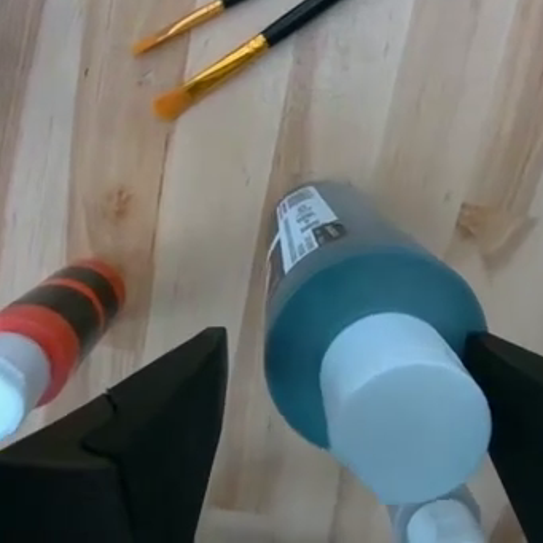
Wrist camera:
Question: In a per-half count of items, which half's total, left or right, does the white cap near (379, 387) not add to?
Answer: Left.

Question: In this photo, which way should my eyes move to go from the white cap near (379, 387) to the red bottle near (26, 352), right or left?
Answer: Left.

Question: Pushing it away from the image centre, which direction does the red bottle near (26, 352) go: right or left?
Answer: Left.

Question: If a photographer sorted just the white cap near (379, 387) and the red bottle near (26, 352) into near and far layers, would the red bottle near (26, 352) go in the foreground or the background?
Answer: The background.

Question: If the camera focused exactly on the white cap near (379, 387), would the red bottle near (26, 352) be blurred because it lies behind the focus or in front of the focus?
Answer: Behind the focus.

